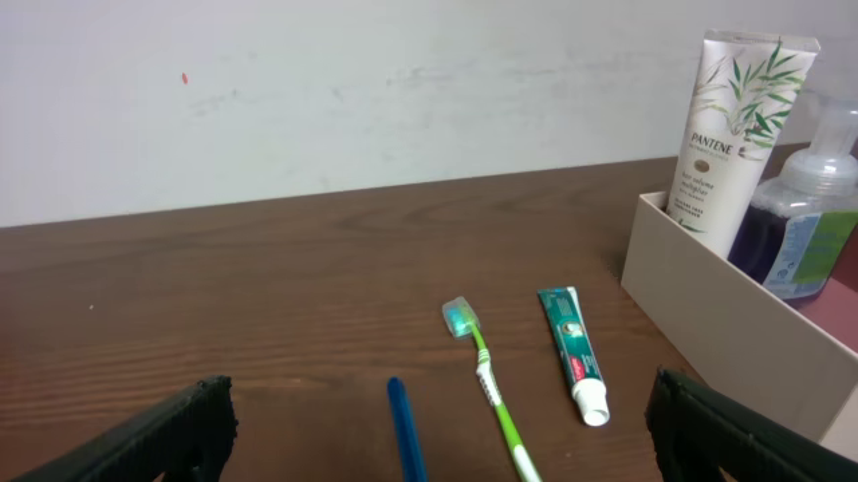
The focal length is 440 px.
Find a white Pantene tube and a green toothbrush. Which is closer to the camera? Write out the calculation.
White Pantene tube: pixel (755, 64), depth ≈ 25.9 cm
Green toothbrush: pixel (460, 316), depth ≈ 36.3 cm
Depths: 25.9 < 36.3
Closer: white Pantene tube
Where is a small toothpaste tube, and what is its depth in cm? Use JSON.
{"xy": [558, 299], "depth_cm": 36.7}
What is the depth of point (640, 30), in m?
0.567
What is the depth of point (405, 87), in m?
0.567
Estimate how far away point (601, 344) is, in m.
0.341
